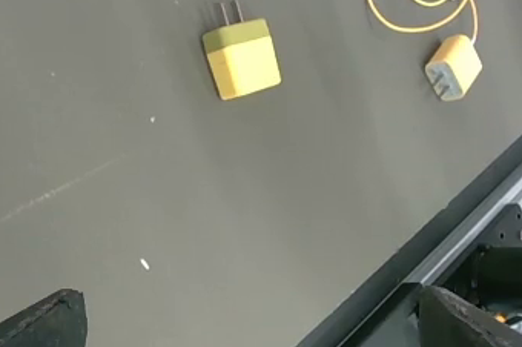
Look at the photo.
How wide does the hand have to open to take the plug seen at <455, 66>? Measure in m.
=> 0.04 metres
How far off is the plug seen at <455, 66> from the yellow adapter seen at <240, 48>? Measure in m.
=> 0.24 metres
